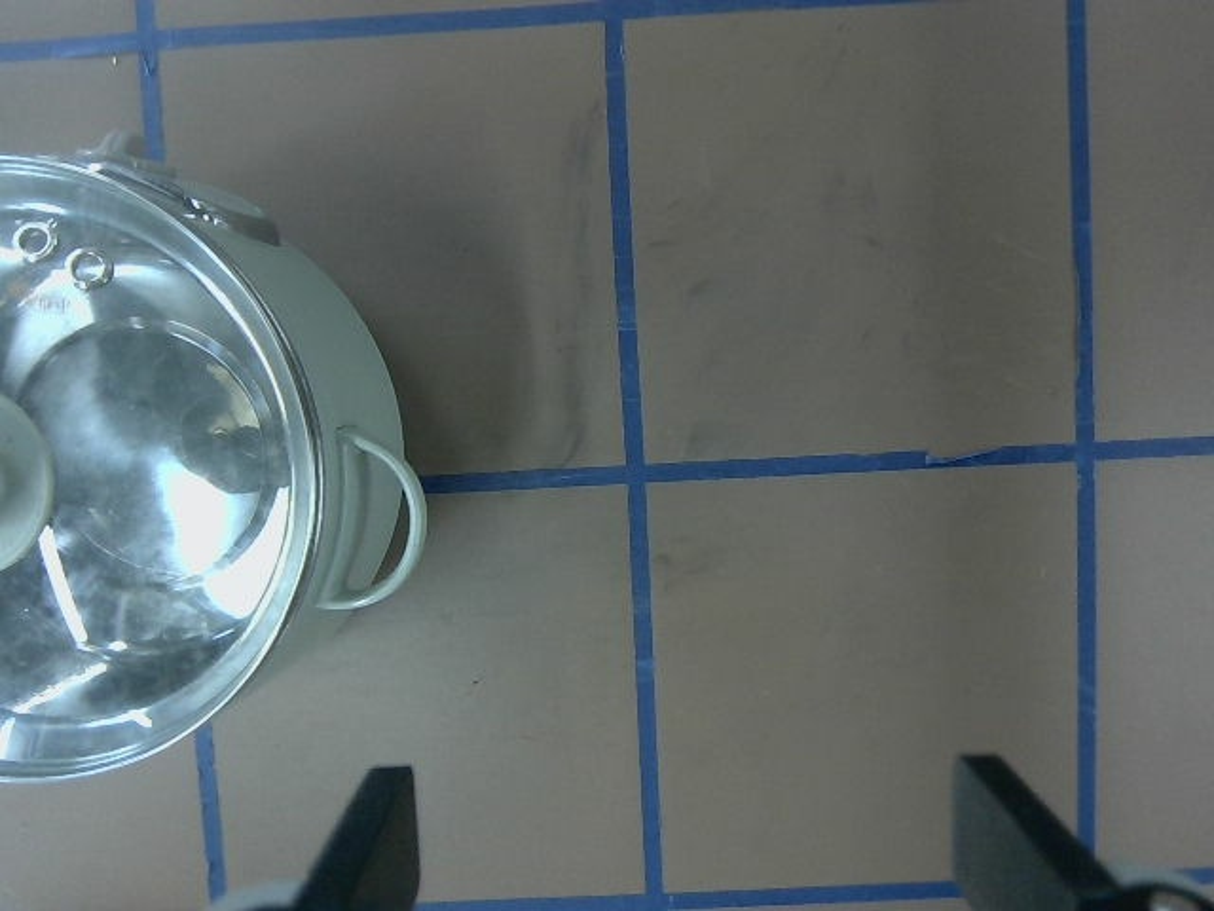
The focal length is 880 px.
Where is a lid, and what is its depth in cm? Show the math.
Location: (158, 460)
Edge pixels: (159, 194), (159, 748)
Apparent span = 748 - 194 = 554 px
Real span ≈ 21.6 cm
Depth = focal length · real span / apparent span = 880 · 21.6 / 554 = 34.3 cm
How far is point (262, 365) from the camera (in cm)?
33.1
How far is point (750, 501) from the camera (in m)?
0.466
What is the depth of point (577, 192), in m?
0.454
